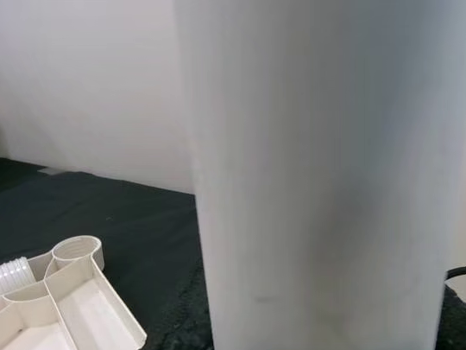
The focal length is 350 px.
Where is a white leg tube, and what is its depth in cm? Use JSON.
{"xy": [328, 107], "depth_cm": 4.5}
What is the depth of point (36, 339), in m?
0.343
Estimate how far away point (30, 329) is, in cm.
35.3
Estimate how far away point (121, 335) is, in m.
0.335
